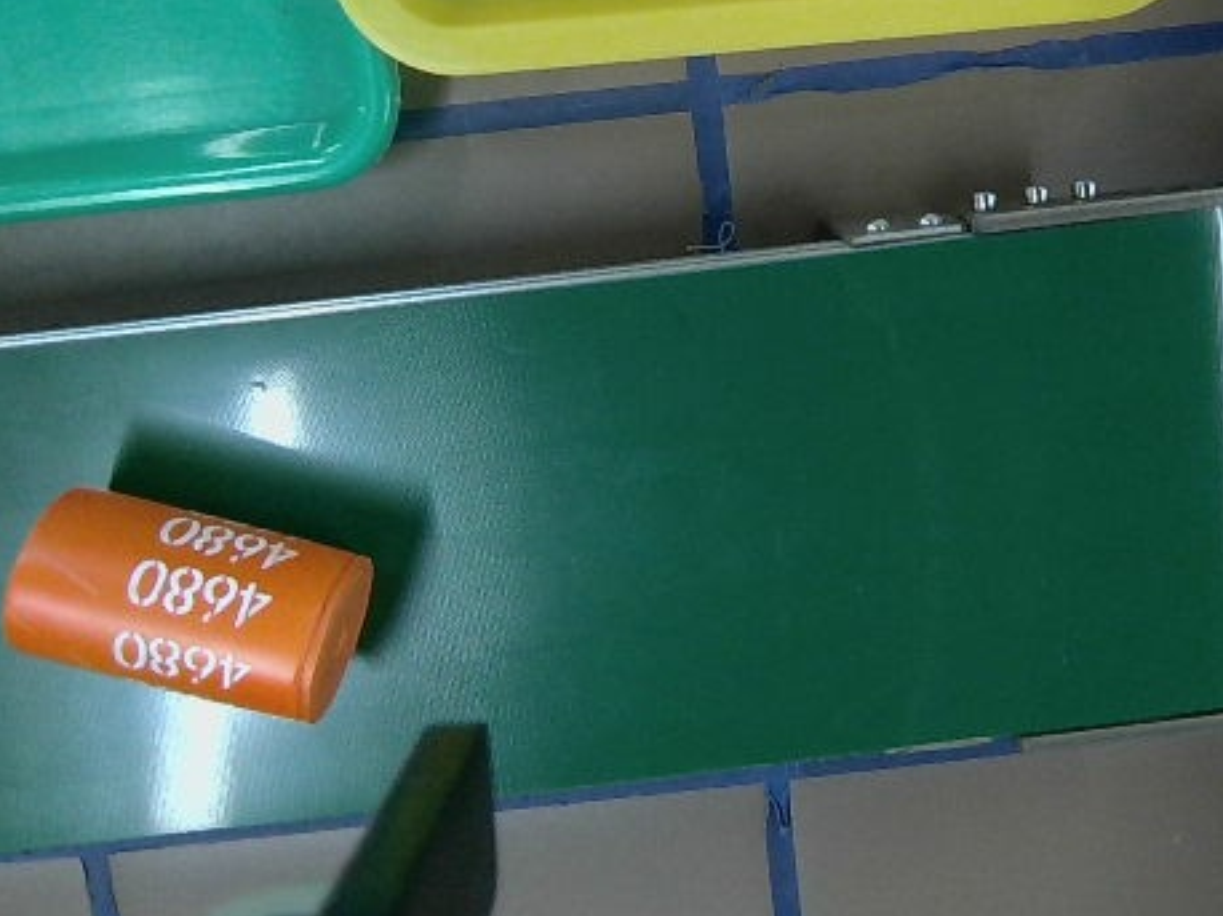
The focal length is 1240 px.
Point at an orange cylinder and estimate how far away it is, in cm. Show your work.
Position in the image: (132, 588)
Edge pixels: (19, 559), (353, 643)
Apparent size = √((353 − 19)² + (643 − 559)²) = 344 px
True size ≈ 9.2 cm
Distance from the camera = focal length × true size / apparent size = 1240 × 9.2 / 344 = 33.2 cm
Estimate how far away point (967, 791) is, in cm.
44.7
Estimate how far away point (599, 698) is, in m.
0.36
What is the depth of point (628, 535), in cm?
35.4
